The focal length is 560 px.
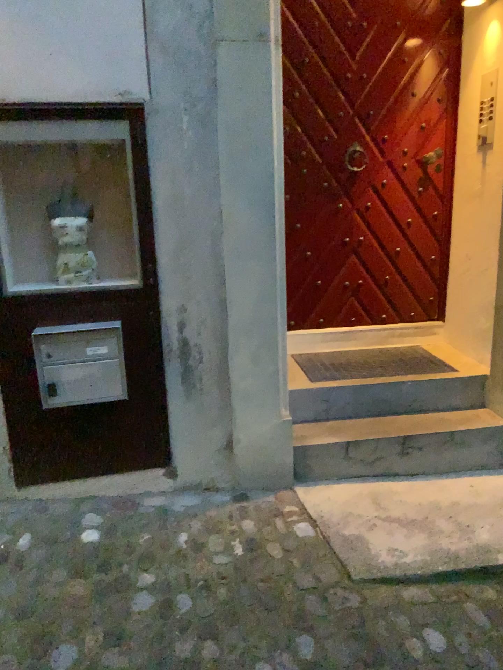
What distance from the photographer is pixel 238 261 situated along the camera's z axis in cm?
228

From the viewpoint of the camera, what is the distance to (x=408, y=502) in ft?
7.89

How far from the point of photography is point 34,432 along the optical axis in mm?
2271

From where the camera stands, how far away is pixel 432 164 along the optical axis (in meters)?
3.26

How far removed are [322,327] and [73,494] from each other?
1740mm

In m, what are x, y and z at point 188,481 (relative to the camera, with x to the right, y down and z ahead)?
(-0.27, 0.69, 2.47)

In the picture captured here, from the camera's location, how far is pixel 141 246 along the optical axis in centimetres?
221

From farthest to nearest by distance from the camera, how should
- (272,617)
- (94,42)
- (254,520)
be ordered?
1. (254,520)
2. (94,42)
3. (272,617)

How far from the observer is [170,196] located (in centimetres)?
219

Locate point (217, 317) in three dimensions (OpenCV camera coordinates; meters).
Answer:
(-0.14, -0.05, 2.32)

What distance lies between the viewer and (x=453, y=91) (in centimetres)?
315

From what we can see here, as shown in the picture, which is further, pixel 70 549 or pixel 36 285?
pixel 36 285

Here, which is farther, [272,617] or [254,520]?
[254,520]

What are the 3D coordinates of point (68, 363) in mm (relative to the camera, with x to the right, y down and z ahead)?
(-711, 141, 2166)

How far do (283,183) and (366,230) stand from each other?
589 mm

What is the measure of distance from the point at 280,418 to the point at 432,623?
99cm

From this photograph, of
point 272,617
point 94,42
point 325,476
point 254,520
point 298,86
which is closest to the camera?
point 272,617

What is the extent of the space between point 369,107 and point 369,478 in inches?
80.1

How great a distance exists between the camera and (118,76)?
2035 millimetres

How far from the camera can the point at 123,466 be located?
7.82ft

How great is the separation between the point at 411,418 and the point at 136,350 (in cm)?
137

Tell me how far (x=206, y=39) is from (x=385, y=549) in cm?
204

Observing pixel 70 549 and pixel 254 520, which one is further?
pixel 254 520
